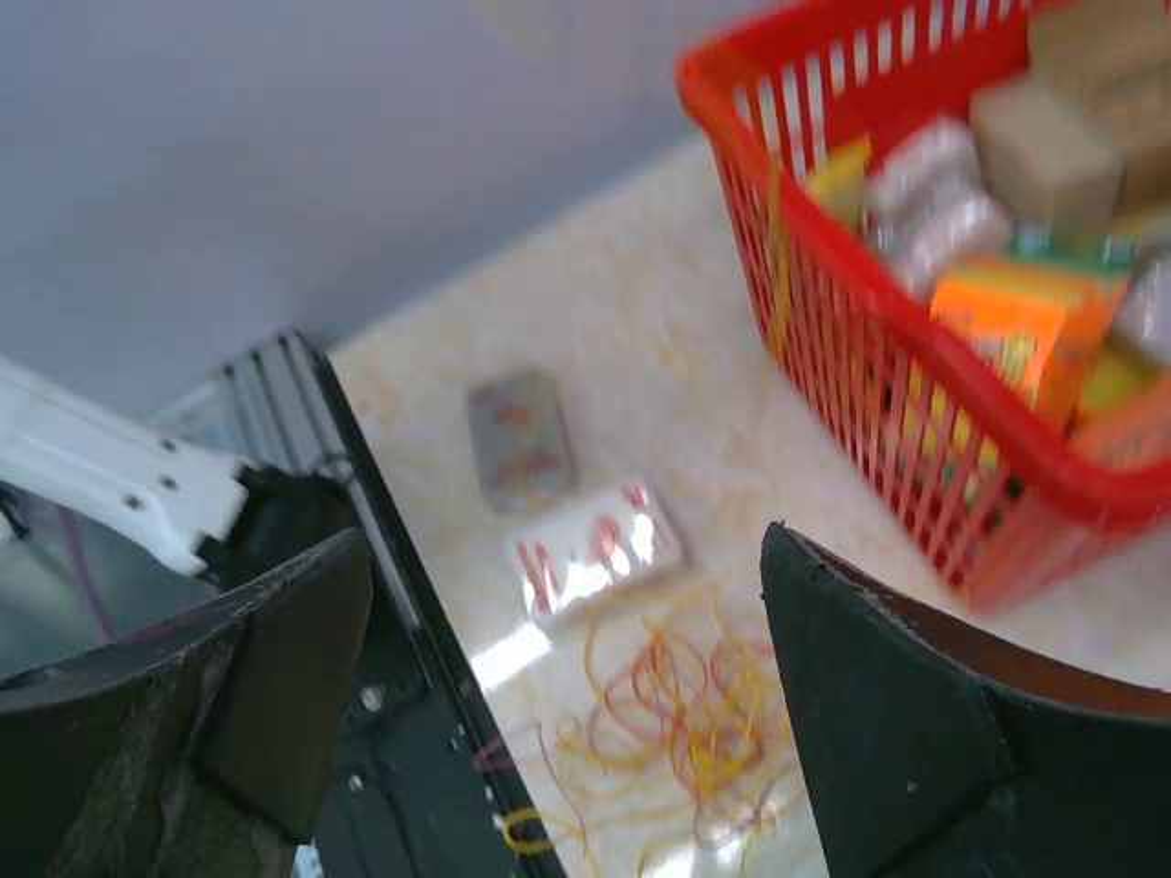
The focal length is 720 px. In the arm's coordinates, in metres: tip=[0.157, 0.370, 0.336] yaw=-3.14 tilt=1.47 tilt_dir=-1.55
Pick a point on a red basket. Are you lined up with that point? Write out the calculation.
Red basket: pixel (1100, 483)
Spot straight below the gripper: (699, 786)
Offset right in the image ≈ 0.147 m
Offset up in the image ≈ 0.045 m
Image right, in the arm's axes = (cos(yaw), sin(yaw)) = (cos(-3.14), sin(-3.14)) = (-1.000, -0.002)
Image up, in the arm's axes = (-sin(yaw), cos(yaw)) = (0.002, -1.000)
Move = offset right · image right + offset up · image up = 0.147 · (-1.000, -0.002) + 0.045 · (0.002, -1.000) = (-0.147, -0.045) m
Target = tip + move = (0.157, 0.370) + (-0.147, -0.045) = (0.010, 0.325) m
Distance to move = √((-0.147)² + (-0.045)²) = 0.154 m
Lined up (within 0.02 m)? 0.154 ≥ 0.02, so no
